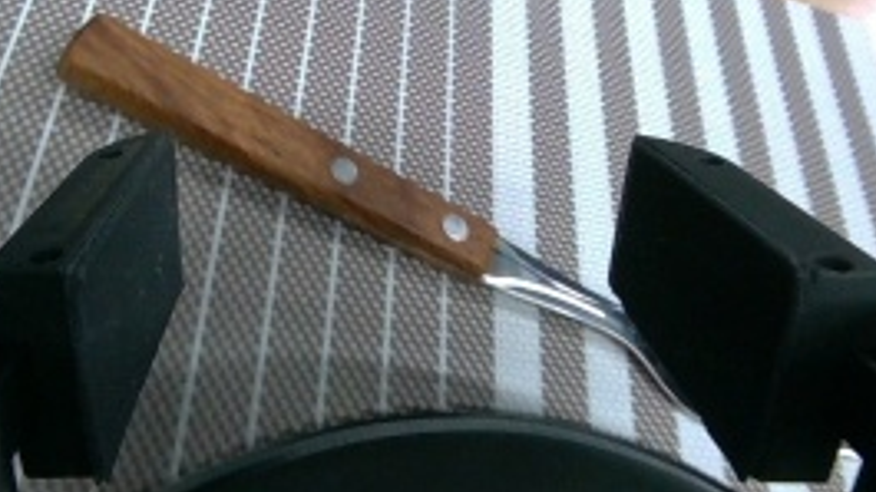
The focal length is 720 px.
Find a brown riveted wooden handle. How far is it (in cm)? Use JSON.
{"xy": [120, 67], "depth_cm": 14.9}
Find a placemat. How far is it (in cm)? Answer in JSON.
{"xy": [471, 37], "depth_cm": 19.5}
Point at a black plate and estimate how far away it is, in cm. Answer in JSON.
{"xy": [444, 483], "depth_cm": 11.2}
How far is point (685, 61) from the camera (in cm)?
21.7
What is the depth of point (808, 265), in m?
0.070
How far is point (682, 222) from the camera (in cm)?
8.9
